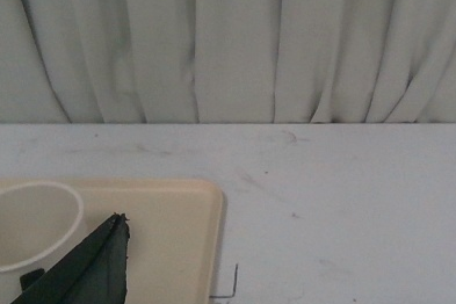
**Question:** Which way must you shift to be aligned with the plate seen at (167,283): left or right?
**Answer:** left

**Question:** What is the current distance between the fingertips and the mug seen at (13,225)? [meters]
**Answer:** 0.372 m

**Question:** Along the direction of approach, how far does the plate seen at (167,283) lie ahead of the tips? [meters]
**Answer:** 0.198 m

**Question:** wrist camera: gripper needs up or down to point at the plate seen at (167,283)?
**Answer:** down

